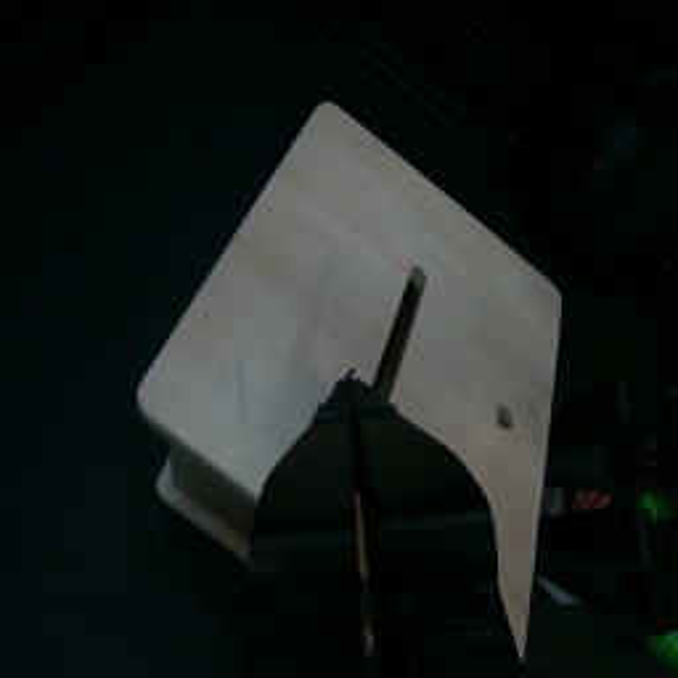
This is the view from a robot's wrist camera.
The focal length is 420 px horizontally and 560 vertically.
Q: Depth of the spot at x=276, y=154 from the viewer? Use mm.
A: Its depth is about 349 millimeters.
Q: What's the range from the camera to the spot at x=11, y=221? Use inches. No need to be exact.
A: Looks like 10 inches.
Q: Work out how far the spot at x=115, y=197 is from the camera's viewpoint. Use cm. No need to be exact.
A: Estimated at 29 centimeters.
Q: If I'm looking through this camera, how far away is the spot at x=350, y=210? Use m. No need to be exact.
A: Somewhere near 0.17 meters.
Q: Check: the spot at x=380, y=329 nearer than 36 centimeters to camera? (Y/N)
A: Y.
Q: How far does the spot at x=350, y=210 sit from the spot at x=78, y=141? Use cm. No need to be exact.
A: Roughly 24 centimeters.
